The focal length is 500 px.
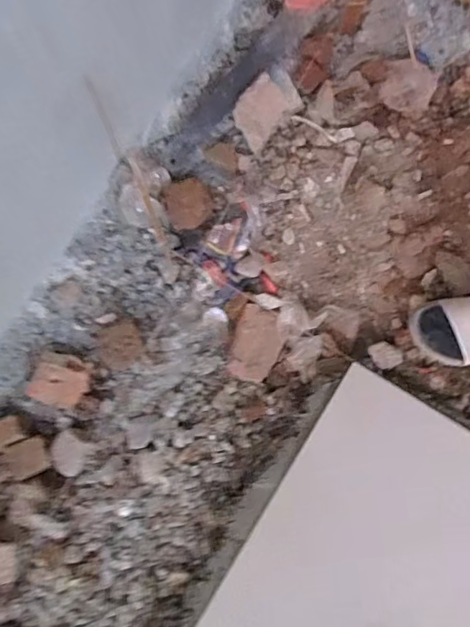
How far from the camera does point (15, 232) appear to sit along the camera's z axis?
28.81 inches

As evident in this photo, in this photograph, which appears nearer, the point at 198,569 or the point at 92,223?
the point at 198,569

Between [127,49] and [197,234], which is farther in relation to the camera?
[197,234]

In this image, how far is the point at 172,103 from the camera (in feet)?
3.10

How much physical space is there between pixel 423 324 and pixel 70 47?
0.66 metres

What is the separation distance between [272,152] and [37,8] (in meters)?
0.50

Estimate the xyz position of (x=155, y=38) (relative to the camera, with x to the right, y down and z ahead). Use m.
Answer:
(-0.126, -0.437, 0.796)

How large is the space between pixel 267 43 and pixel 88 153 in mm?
433

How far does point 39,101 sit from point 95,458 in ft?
1.89

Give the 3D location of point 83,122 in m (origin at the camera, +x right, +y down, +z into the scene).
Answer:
(-0.229, -0.289, 0.758)

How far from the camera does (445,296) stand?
85.2 centimetres

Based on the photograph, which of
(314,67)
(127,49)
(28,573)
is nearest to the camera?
(127,49)

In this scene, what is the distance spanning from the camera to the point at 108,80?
29.82 inches

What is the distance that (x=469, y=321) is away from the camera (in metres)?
0.82

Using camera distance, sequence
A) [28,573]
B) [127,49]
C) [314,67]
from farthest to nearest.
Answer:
1. [314,67]
2. [28,573]
3. [127,49]

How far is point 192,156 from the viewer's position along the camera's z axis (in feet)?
3.17

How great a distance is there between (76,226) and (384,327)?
57.2cm

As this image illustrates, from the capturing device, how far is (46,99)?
65.3 centimetres

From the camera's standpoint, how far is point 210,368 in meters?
0.90

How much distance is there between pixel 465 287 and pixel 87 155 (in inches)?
26.34

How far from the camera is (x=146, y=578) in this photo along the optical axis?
2.682 feet

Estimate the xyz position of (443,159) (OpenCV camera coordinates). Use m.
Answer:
(0.383, -0.284, 0.922)
